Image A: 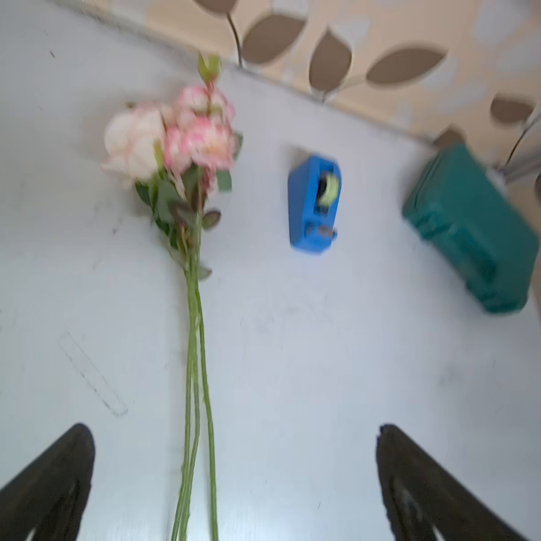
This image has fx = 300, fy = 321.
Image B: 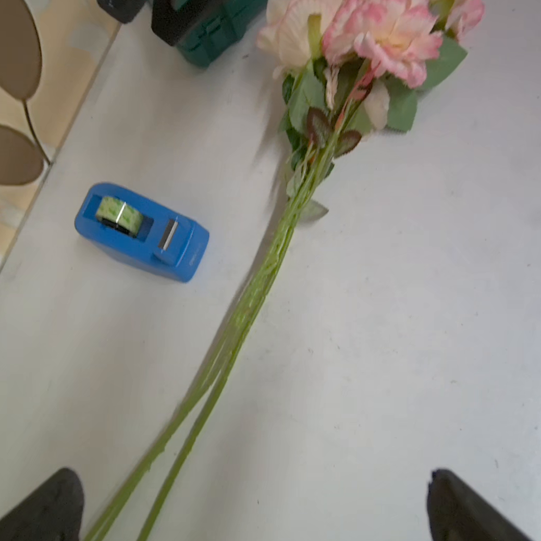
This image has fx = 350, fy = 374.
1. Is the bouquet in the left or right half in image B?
Right.
